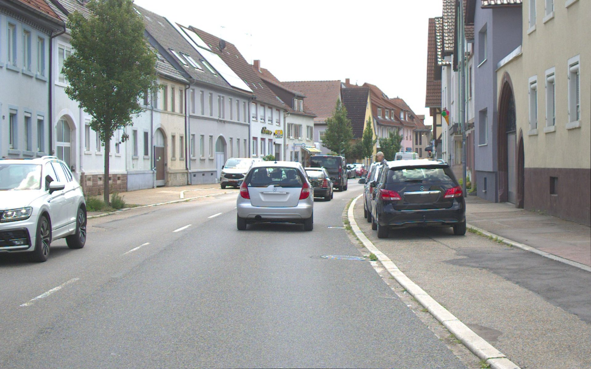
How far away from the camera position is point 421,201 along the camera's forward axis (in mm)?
20538

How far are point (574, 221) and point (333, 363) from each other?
16.1m

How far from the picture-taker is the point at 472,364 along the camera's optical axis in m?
8.35

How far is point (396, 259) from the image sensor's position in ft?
54.5

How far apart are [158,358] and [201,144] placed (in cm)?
6380

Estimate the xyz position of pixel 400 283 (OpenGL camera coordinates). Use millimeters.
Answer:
(1395, -1333, -13682)

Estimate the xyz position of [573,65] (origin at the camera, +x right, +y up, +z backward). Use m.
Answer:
(6.23, 2.56, -23.46)

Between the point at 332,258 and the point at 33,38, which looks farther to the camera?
the point at 33,38

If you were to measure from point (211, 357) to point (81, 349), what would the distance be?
1083 millimetres

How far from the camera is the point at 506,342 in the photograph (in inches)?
358

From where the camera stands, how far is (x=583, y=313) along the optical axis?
1046cm

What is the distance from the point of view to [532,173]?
30024mm

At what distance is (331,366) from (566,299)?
14.0ft

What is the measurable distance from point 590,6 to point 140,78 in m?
19.2

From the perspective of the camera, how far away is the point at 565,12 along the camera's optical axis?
24231 mm

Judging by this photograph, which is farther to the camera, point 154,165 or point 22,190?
point 154,165

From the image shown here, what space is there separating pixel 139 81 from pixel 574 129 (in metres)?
18.3

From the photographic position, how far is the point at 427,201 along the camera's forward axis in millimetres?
20424

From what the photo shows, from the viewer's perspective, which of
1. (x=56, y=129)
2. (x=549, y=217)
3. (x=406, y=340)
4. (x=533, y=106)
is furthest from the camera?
(x=56, y=129)

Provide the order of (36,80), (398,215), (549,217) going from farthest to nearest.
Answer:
(36,80)
(549,217)
(398,215)

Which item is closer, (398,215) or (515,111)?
(398,215)

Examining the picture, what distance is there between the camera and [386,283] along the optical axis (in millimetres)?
13590

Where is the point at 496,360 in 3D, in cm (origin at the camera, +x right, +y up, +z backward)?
(159, -140, -829)
